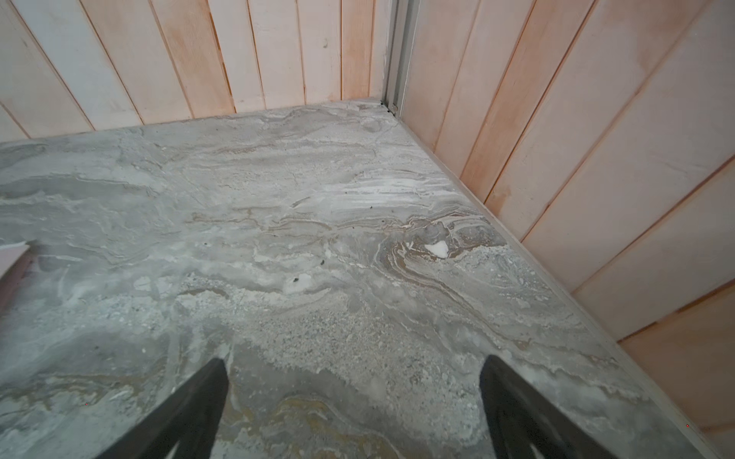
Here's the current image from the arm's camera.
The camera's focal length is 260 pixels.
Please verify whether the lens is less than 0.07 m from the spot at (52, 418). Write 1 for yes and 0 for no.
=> 0
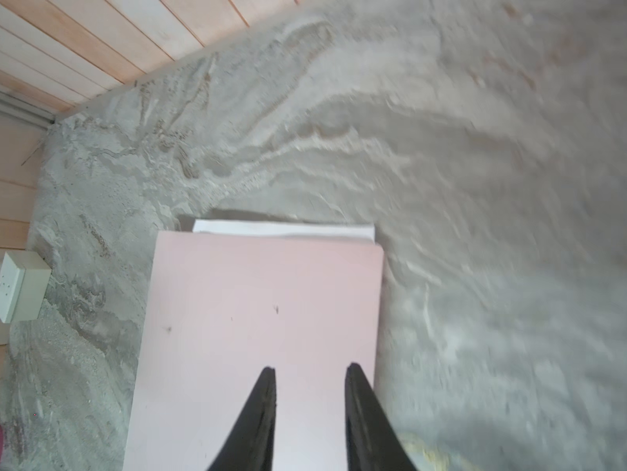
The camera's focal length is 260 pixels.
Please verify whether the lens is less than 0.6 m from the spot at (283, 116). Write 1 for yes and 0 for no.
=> 1
